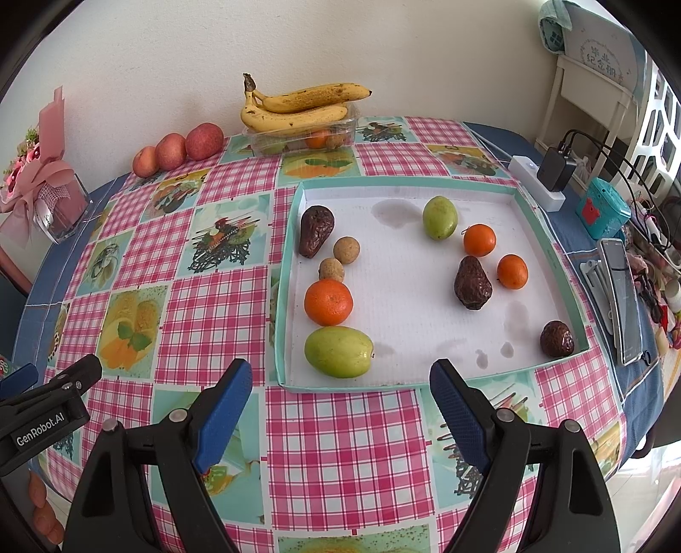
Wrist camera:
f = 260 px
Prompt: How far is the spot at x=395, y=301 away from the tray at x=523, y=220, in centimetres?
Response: 21.8 cm.

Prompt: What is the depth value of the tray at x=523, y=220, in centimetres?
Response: 26.8 cm.

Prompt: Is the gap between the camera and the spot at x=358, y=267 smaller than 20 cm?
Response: No.

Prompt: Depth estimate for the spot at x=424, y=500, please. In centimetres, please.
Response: 14.3 cm.

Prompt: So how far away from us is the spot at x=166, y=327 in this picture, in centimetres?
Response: 23.3 cm.

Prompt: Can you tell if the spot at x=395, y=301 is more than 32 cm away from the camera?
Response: No.

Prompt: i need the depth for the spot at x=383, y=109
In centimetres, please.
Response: 44.1 cm.

